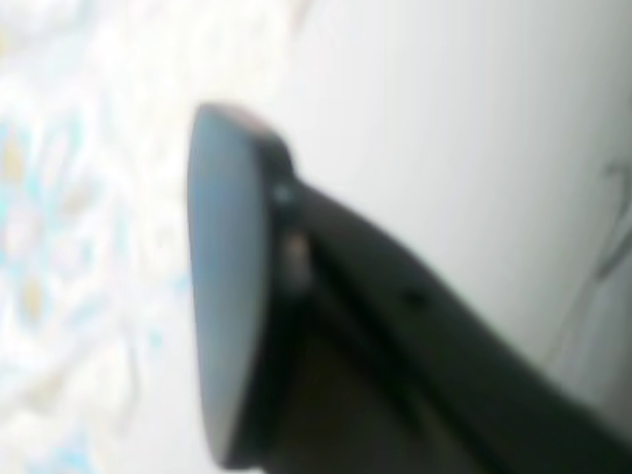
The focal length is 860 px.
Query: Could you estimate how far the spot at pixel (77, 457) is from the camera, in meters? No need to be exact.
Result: 0.29 meters
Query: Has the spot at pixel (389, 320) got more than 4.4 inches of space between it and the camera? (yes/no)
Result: no
